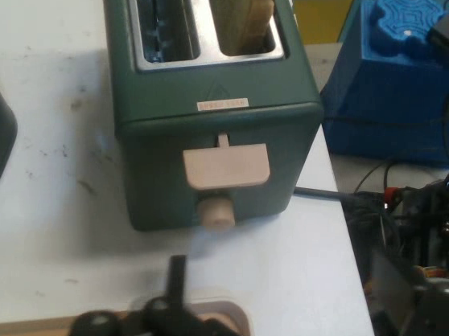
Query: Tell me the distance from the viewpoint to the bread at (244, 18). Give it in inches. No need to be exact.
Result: About 13in.
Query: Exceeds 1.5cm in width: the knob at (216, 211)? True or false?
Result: True.
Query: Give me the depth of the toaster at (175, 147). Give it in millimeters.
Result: About 297mm.
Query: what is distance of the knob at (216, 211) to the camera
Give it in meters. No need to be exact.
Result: About 0.35m.
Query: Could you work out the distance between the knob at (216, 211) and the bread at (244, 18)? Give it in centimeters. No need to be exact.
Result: About 13cm.
